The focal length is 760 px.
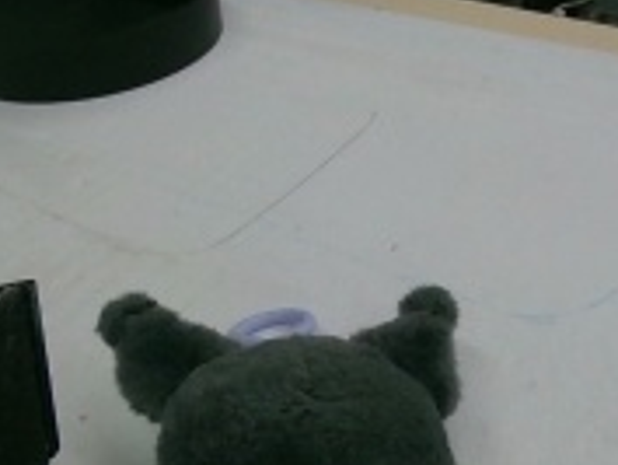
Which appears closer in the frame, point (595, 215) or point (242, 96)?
point (595, 215)

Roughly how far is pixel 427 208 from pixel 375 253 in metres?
0.033

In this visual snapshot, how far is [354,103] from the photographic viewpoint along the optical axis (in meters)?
0.357

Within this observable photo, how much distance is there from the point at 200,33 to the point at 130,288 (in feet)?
0.625

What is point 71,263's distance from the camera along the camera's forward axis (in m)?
0.274

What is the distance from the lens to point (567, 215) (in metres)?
0.274

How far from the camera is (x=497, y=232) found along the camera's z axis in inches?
10.62

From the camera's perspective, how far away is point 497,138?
1.056ft

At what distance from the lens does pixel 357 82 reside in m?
0.375

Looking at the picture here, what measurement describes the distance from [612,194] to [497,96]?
8.9 cm

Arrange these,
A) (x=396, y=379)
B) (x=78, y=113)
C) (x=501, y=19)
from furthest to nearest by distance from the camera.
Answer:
(x=501, y=19)
(x=78, y=113)
(x=396, y=379)

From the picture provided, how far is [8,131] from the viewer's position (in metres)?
0.362

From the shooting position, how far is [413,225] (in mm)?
276

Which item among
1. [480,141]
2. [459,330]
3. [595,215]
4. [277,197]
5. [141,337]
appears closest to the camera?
[141,337]

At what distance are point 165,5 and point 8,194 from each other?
197 millimetres

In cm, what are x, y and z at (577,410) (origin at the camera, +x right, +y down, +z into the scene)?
(7.4, 4.9, 20.3)

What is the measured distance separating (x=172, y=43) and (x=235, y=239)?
0.154m

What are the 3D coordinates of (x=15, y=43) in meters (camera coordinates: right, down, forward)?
(-0.168, -0.108, 0.446)

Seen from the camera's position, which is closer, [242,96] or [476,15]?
[242,96]

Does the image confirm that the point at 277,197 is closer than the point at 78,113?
Yes

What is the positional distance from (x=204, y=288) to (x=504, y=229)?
10.8cm

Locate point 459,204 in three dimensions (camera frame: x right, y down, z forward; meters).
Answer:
(0.057, -0.010, 0.285)

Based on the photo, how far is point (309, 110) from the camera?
1.168ft
